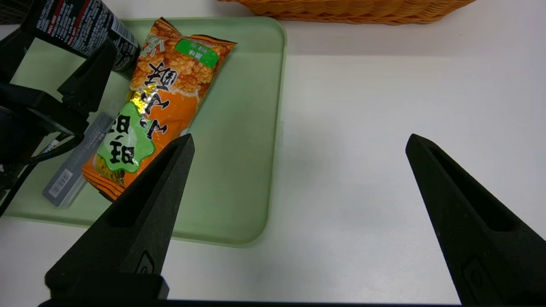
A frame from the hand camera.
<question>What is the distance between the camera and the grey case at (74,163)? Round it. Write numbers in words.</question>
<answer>thirty-three centimetres</answer>
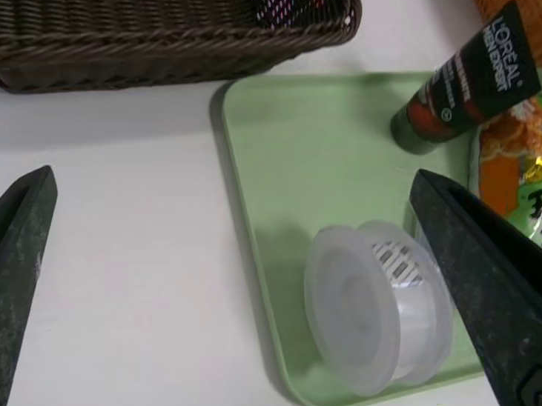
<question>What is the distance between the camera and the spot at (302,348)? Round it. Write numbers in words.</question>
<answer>thirty-five centimetres</answer>
